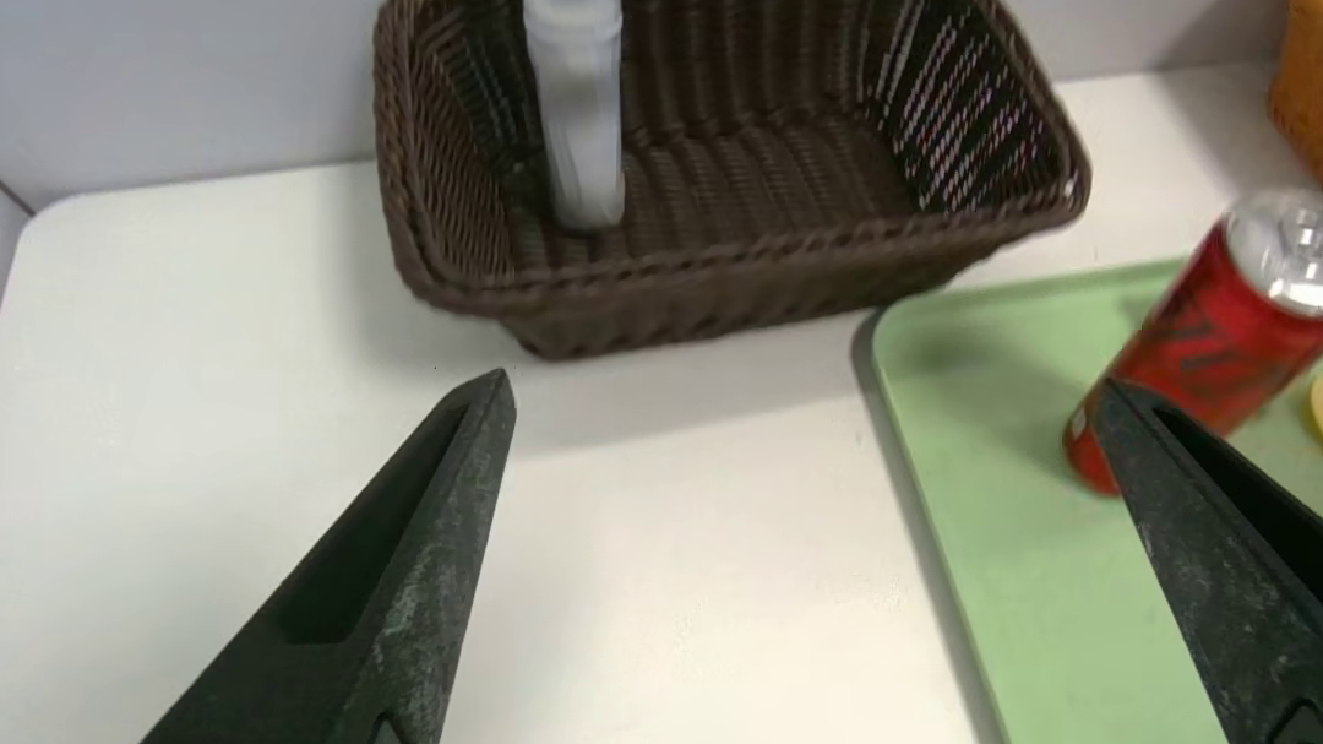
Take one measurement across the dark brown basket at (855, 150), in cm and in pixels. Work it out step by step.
True size ~ 29.8 cm
Edge pixels: (379, 167), (1087, 167)
Size in pixels = 1087 - 379 = 708 px
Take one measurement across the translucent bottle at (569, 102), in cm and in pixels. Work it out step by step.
True size ~ 3.4 cm
Edge pixels: (540, 103), (619, 102)
Size in pixels = sqrt((619 - 540)**2 + (103 - 102)**2) = 79 px
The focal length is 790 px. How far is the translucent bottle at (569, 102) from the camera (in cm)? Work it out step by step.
Depth = focal length * true size / size in pixels = 790 * 3.4 / 79 = 34.0 cm
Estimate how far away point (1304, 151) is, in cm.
49.6
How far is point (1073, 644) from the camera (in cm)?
34.1
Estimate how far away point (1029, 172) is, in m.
0.364
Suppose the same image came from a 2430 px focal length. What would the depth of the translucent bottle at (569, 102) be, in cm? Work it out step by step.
Depth = focal length * true size / size in pixels = 2430 * 3.4 / 79 = 104.6 cm
